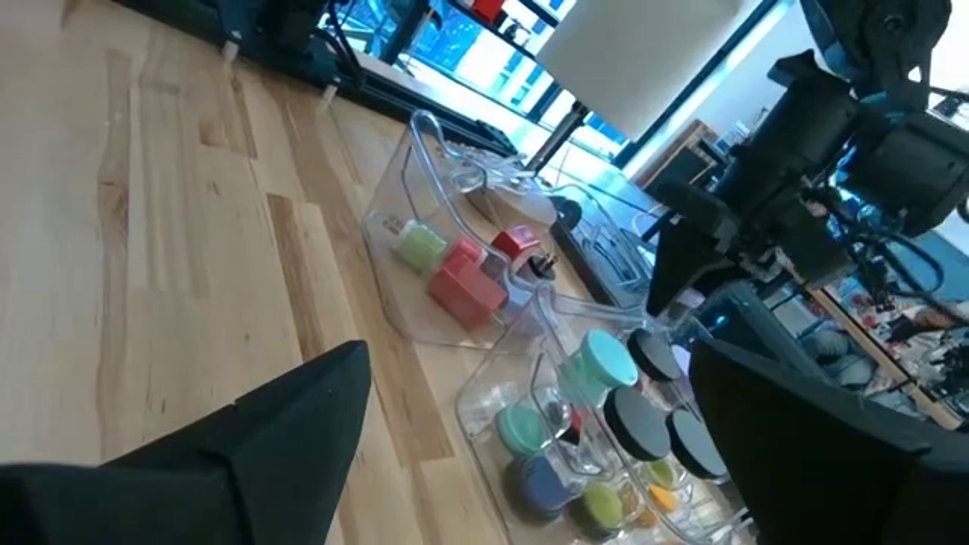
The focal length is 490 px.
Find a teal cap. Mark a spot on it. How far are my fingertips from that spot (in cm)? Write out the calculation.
Where the fingertips would meet: at (541, 356), depth ≈ 10.9 cm
Teal cap: at (607, 356), depth ≈ 31.4 cm
Ahead = object depth - fingertip depth = 31.4 - 10.9 = 20.5 cm
Right of the fingertips ≈ 6.2 cm
Down from the fingertips ≈ 3.5 cm
Straight-line distance = sqrt(ahead^2 + right^2 + down^2) = sqrt(20.5^2 + 6.2^2 + 3.5^2) = 21.7 cm
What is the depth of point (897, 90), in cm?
32.3
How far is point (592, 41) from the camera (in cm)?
50.6
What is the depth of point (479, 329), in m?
0.430
